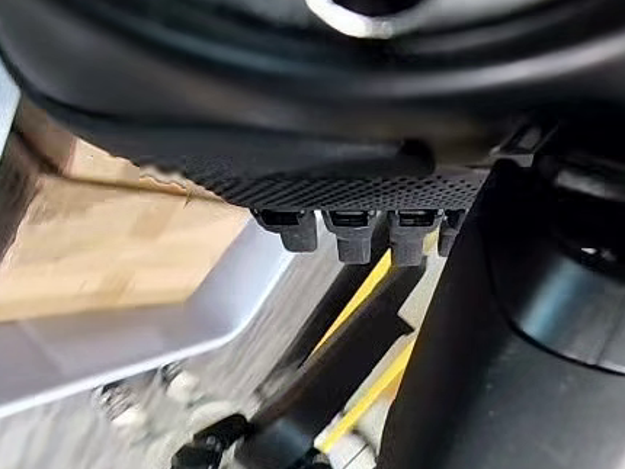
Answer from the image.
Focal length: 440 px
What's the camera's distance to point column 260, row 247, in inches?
30
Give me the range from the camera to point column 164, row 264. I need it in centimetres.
67
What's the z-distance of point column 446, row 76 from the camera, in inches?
2
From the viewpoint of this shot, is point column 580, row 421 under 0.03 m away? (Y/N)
N
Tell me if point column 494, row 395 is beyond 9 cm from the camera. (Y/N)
N
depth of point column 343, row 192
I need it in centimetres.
9
